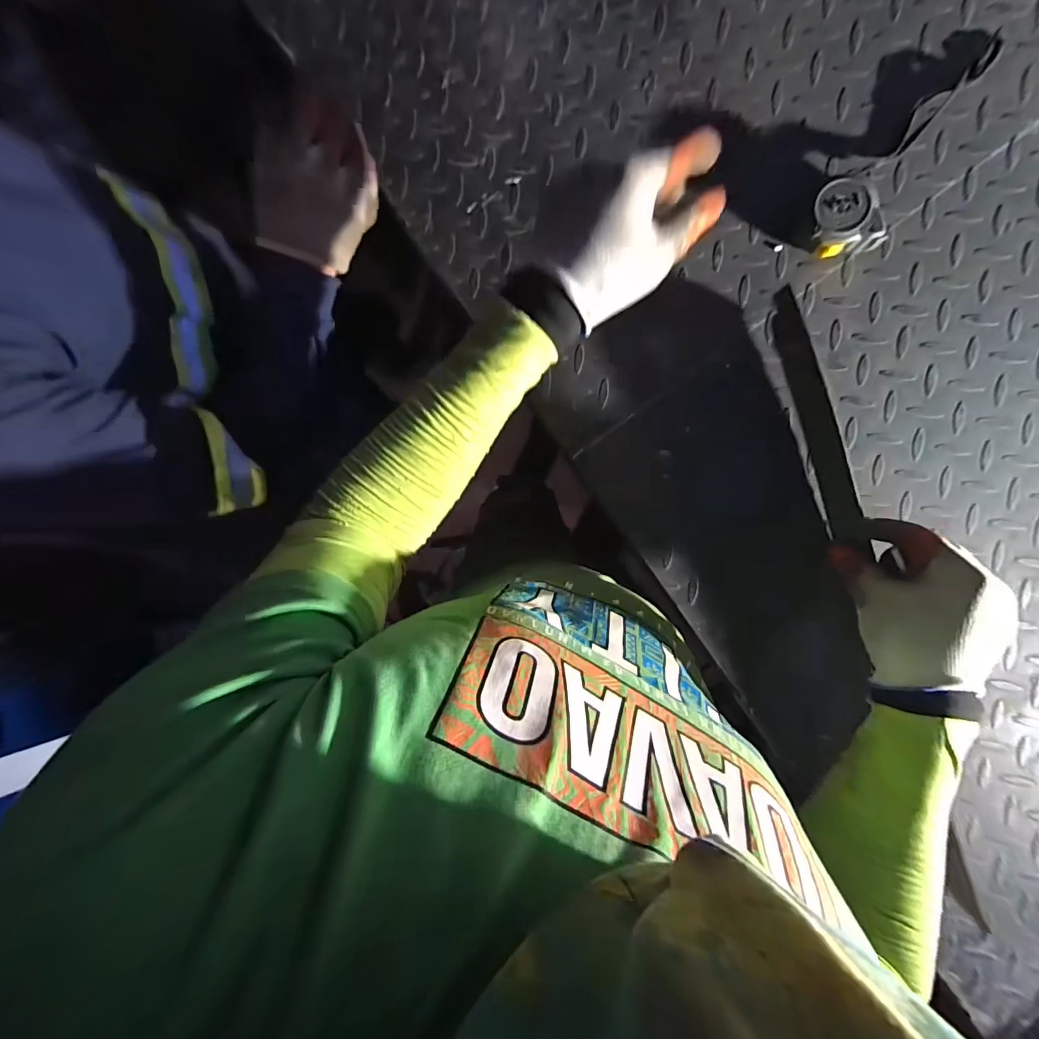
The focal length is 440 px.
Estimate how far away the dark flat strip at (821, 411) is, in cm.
40.5
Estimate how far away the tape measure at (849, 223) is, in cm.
40.6
